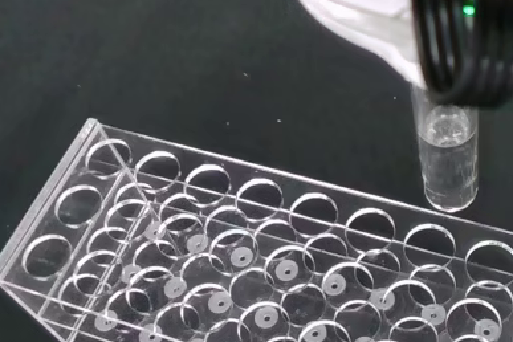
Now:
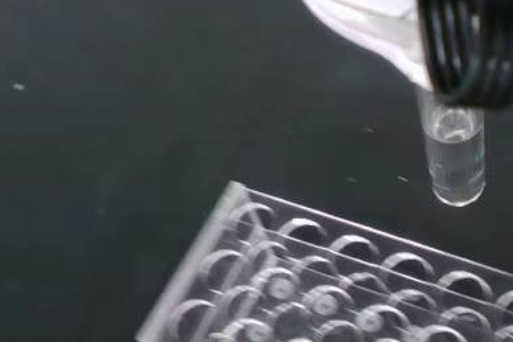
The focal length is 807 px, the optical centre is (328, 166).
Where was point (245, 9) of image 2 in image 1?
out of view
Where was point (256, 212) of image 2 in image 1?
[120, 150]
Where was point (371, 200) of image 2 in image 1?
[249, 140]
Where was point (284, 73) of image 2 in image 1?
[165, 21]
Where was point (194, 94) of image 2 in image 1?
[73, 46]
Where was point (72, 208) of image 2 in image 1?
out of view
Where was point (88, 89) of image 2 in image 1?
out of view
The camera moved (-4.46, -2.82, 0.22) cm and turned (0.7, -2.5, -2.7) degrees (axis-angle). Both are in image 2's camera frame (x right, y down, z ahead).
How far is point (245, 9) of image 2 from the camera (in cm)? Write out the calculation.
Match in image 1: out of view, so can't triangulate
Estimated depth: about 51.4 cm
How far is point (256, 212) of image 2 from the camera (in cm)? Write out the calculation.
Match in image 1: (120, 150)
Lens distortion: small
With the camera's turn undone = (120, 150) rotated by (-0.7, 2.5, 2.7) degrees = (158, 151)
Parallax in x = 158 - 256 = -98 px
Pixels from centre = 158 - 328 = -170 px
Depth = (focal length * move right - pixels from centre * move ahead) / parallax = (807 * (-4.46) - (-170) * 0.22) / (-98) = (-3599.22 - (-37.4)) / (-98) = -3561.82 / (-98) = 36.3 cm
